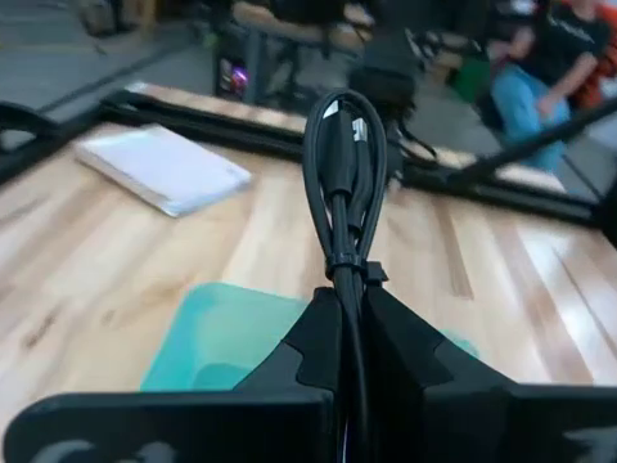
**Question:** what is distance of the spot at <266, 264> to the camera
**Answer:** About 16 inches.

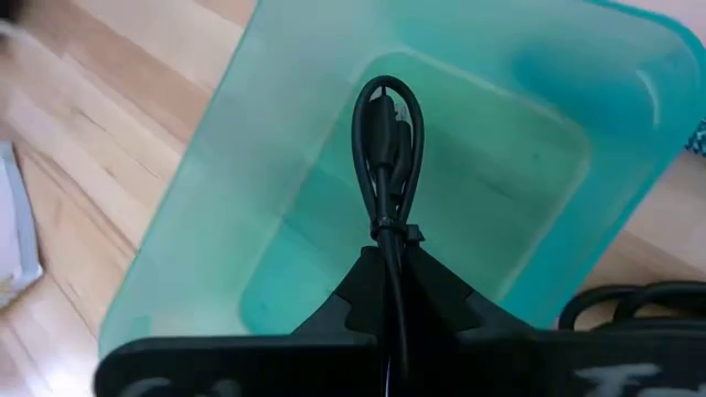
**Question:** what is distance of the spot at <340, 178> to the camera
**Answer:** About 7 inches.

